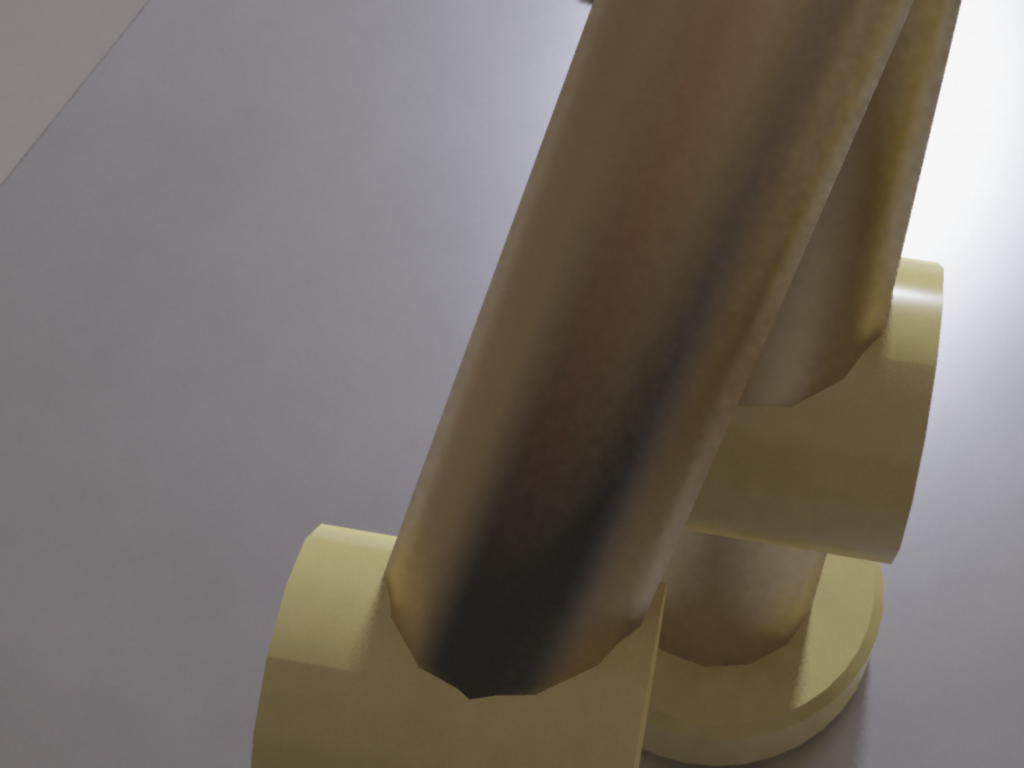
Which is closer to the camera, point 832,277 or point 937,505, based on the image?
point 832,277

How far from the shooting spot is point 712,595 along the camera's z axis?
27.49 inches

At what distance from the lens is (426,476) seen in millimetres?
559

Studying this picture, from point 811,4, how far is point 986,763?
1.265ft

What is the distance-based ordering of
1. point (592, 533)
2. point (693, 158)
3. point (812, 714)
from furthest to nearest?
point (812, 714)
point (592, 533)
point (693, 158)

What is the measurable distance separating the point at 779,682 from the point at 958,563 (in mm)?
104

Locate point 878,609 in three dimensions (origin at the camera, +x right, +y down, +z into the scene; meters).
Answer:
(0.132, 0.081, 0.763)

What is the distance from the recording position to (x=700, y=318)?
50.6 cm

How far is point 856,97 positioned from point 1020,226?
41.2 cm

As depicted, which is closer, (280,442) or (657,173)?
(657,173)

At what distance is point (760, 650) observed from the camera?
744 mm

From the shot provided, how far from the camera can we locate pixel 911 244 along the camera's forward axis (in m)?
0.880

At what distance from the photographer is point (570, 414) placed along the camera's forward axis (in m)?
0.518

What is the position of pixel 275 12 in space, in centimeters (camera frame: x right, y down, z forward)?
(-10.5, -16.5, 94.4)

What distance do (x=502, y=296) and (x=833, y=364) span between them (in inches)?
4.48

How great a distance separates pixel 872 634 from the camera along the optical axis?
75.8 centimetres

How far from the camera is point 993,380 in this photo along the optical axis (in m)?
0.847

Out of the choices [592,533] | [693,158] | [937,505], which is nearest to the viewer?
[693,158]

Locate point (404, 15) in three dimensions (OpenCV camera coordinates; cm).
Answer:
(-4.8, -16.4, 94.3)

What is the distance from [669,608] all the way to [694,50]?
286 millimetres

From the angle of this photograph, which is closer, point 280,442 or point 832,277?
point 832,277

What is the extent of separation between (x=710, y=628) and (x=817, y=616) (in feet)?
0.187

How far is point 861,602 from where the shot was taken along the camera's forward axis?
76.2 centimetres
